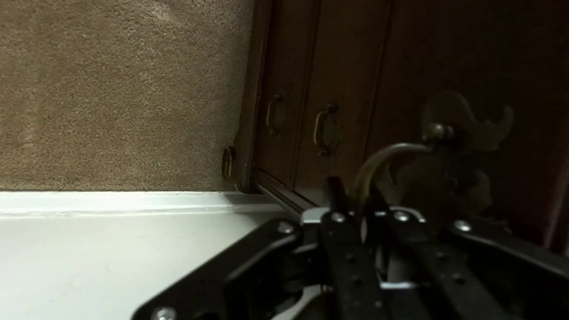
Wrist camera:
(1) Which of the spot at pixel [6, 293] and the spot at pixel [485, 308] is at the front, depth-wise?
a: the spot at pixel [6, 293]
b: the spot at pixel [485, 308]
Solution: b
(2) how about the spot at pixel [188, 34], is it farther than 160 centimetres from the camera
a: Yes
b: No
Solution: b
(3) Is the spot at pixel [293, 133] or is the spot at pixel [156, 51] the farther one from the camera?
a: the spot at pixel [293, 133]
b: the spot at pixel [156, 51]
Solution: b
(4) Estimate the distance that separates the spot at pixel [293, 133] and the spot at pixel [41, 43].
a: 78.8 centimetres
b: 46.5 centimetres
c: 133.5 centimetres
Solution: b
(5) How far does the spot at pixel [123, 84] lie from the point of view of this shot?
a: 196.8 centimetres
b: 100.0 centimetres
c: 71.2 centimetres
d: 140.2 centimetres
Solution: c
(6) Tell me how far into the scene the spot at pixel [41, 43] sits, measured from the camera.
a: 6.4 centimetres
b: 13.8 centimetres
c: 64.2 centimetres
d: 29.7 centimetres
Solution: c
